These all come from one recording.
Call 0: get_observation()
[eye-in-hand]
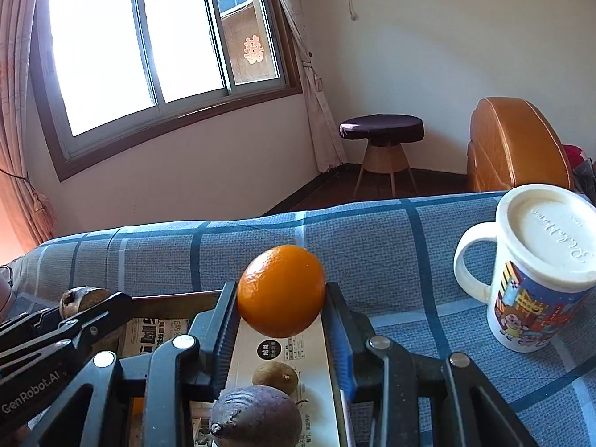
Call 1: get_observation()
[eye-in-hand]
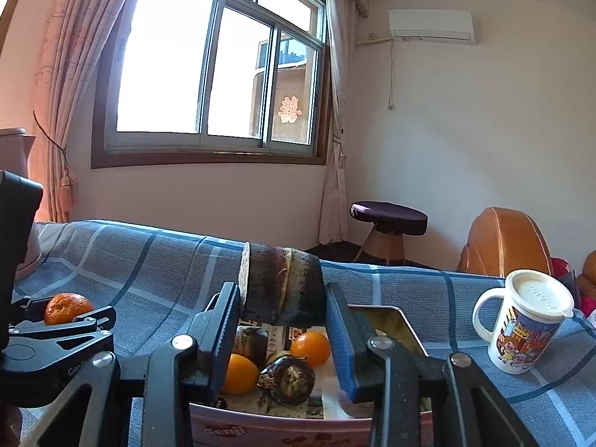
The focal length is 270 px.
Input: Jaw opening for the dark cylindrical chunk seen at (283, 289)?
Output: 3.3 cm.
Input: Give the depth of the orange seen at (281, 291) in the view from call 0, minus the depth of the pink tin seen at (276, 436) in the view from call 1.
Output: -2.7 cm.
